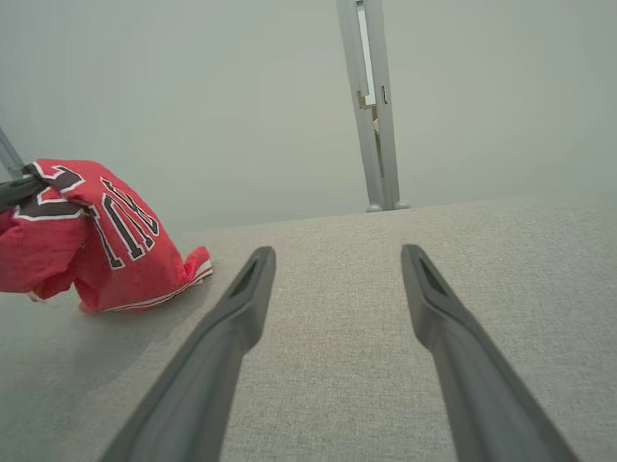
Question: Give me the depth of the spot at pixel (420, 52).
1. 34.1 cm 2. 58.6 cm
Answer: 2

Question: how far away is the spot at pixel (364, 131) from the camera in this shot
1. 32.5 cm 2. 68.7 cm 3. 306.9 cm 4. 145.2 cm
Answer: 2

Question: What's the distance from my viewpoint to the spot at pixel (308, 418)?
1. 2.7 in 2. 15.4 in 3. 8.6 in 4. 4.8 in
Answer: 3

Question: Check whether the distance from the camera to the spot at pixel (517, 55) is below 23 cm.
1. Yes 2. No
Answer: 2

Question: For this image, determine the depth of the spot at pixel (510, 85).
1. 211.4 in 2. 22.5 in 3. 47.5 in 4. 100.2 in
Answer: 2

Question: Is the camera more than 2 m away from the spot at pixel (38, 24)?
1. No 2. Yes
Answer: 1

